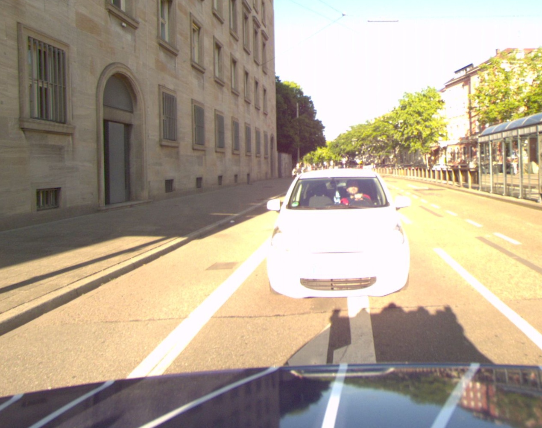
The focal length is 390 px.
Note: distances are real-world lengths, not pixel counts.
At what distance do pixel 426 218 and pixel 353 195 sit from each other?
594 centimetres

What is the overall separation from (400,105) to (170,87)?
53.9 metres

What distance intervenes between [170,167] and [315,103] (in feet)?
159

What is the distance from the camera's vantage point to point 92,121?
40.9ft

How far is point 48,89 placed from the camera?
36.5ft

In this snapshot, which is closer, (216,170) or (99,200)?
(99,200)

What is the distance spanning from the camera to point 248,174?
30535 millimetres

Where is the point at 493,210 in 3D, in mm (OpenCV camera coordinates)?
(7199, -59, 11488)

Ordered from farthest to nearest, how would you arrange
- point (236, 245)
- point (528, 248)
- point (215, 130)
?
point (215, 130), point (236, 245), point (528, 248)

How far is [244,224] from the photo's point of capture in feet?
39.4

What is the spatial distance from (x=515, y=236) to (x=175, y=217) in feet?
31.3

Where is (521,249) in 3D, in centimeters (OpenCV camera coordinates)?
(462, 68, 654)

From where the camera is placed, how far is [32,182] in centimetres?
1047

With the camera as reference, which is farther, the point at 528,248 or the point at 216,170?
the point at 216,170

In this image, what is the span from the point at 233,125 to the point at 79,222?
15712mm

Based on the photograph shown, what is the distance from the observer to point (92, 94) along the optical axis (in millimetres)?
12341

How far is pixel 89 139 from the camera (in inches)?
487

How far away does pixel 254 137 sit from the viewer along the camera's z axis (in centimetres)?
3184

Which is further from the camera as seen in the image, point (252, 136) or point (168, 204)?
point (252, 136)

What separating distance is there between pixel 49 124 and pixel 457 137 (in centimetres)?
6289

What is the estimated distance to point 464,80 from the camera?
57.1 metres

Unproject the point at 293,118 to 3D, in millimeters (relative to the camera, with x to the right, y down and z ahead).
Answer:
(3728, -14364, 57702)

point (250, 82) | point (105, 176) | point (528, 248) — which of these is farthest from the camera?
point (250, 82)
